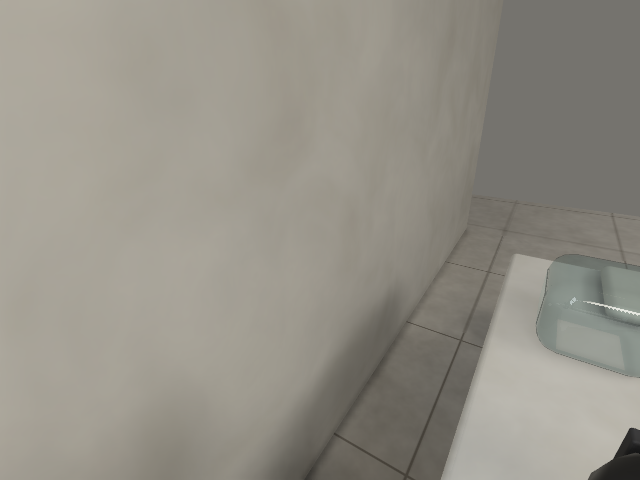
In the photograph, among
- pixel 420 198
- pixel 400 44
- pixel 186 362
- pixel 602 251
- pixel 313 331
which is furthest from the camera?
pixel 602 251

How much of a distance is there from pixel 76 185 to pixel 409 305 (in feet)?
5.838

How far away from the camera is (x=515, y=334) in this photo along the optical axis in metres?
0.813

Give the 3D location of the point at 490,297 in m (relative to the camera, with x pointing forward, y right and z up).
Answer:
(2.133, 1.067, -0.360)

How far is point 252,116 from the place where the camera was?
2.123ft

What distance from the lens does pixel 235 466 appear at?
843 mm

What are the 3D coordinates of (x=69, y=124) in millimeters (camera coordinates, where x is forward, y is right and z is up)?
(407, -299, 138)

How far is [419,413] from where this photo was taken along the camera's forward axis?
4.696ft

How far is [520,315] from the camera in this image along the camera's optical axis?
87.4 cm

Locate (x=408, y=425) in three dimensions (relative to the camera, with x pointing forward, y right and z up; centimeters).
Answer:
(138.5, 36.0, -75.4)

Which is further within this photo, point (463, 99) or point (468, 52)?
point (463, 99)

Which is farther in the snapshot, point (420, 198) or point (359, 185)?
point (420, 198)

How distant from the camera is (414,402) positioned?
4.854ft

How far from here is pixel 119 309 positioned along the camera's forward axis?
0.508 m

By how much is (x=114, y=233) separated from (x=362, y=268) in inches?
35.46

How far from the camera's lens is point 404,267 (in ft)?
5.583

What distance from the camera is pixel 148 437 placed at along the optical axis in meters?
0.602

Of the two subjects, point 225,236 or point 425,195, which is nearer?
point 225,236

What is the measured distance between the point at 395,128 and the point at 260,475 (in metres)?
1.184

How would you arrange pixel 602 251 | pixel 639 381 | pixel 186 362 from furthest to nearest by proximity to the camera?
pixel 602 251, pixel 639 381, pixel 186 362

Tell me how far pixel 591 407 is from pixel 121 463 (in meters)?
0.839

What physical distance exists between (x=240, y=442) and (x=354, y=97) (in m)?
0.947

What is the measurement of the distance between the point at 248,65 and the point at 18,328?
20.55 inches
